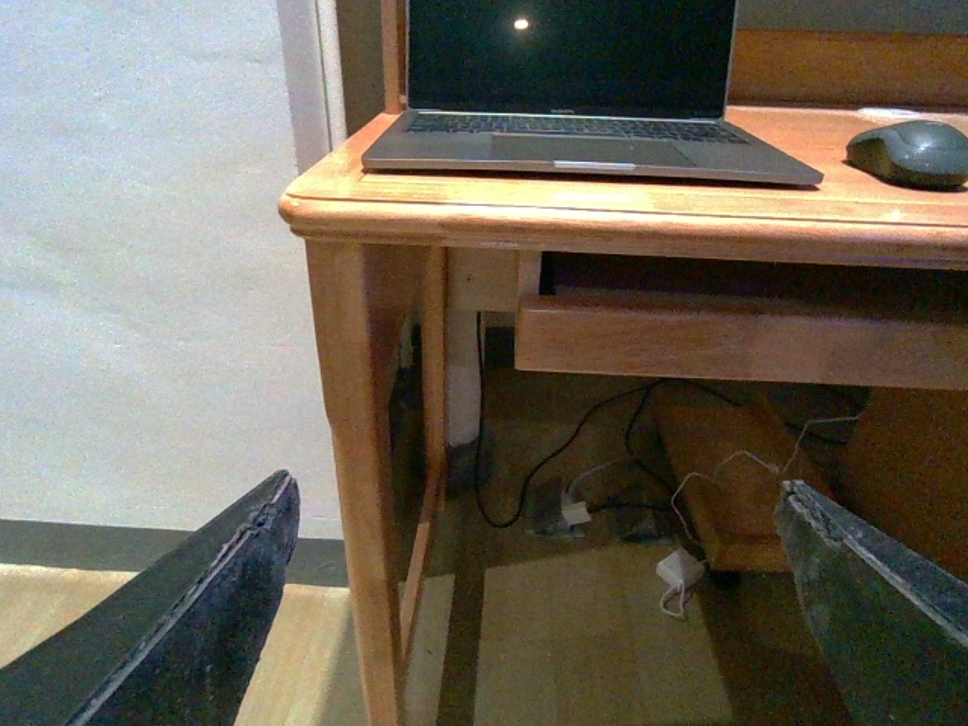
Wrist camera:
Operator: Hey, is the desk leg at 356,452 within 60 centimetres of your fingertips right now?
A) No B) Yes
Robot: B)
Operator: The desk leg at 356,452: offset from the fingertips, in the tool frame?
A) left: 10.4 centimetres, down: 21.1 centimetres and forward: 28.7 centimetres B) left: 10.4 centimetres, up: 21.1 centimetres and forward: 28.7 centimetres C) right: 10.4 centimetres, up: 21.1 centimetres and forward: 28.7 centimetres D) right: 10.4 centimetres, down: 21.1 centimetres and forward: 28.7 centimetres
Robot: A)
